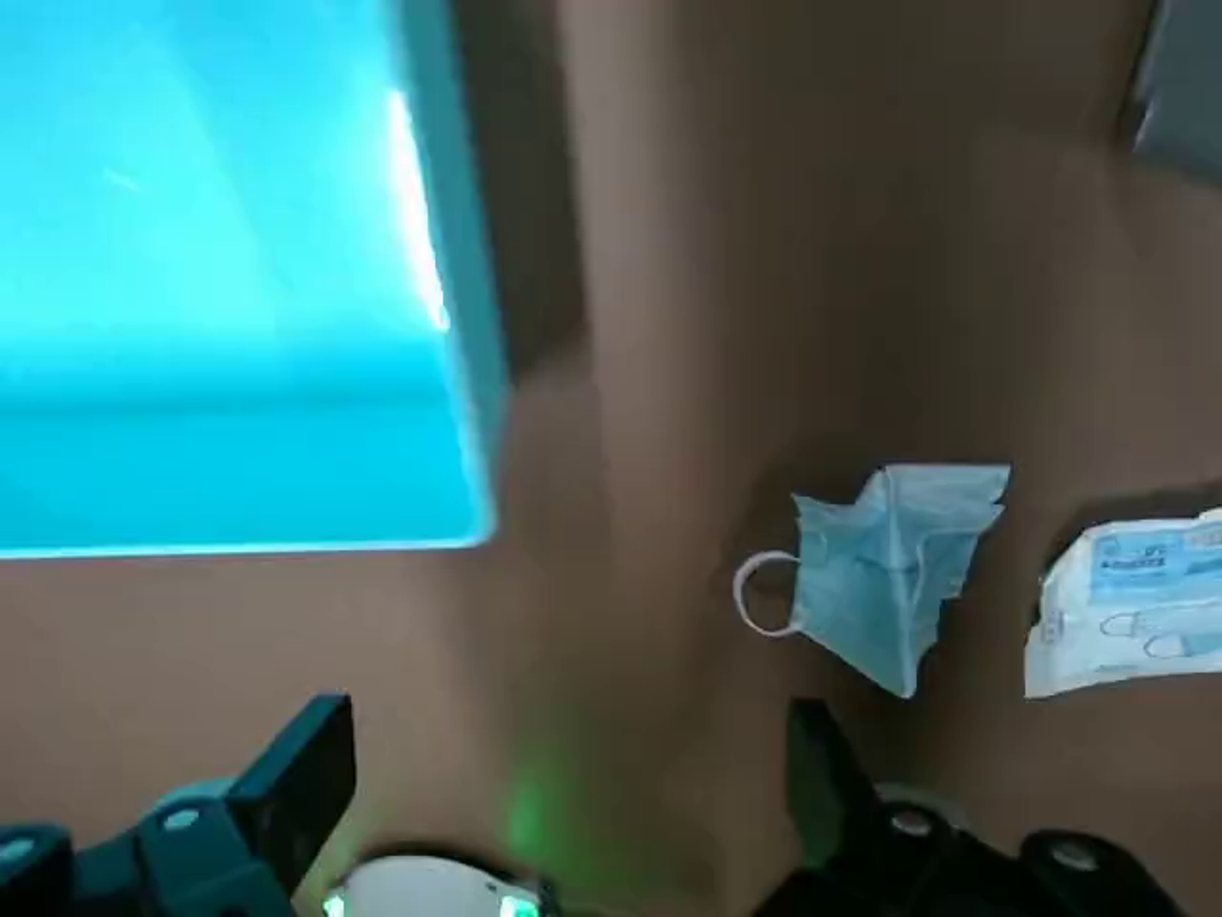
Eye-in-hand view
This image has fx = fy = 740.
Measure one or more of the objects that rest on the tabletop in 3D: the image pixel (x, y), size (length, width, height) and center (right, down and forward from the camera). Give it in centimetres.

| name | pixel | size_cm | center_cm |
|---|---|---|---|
| blue face mask | [877, 572] | [13.9, 8.8, 6.7] | [13.2, 6.2, 36.6] |

